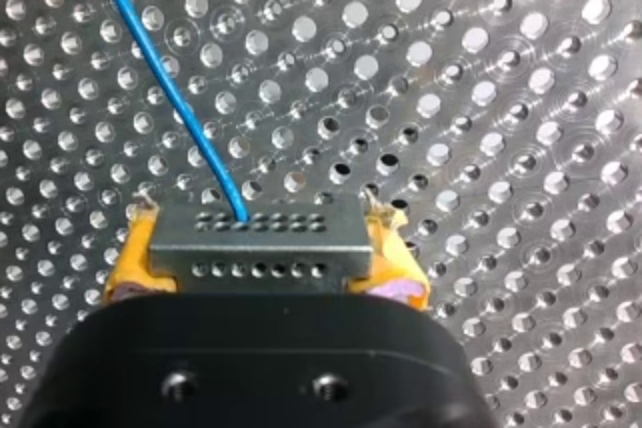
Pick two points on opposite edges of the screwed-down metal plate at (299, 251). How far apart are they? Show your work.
Actual size: about 4.2 cm
Edge pixels: (150, 247), (370, 243)
Size in pixels = sqrt((370 - 150)^2 + (247 - 243)^2) = 220 px
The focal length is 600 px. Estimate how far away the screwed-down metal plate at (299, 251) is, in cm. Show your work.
Depth = focal length * actual size / size in pixels = 600 * 4.2 / 220 = 11.5 cm
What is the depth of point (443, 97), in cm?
23.0
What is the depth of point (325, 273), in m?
0.118
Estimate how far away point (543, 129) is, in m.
0.226
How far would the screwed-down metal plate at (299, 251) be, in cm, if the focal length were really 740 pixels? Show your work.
Depth = focal length * actual size / size in pixels = 740 * 4.2 / 220 = 14.1 cm
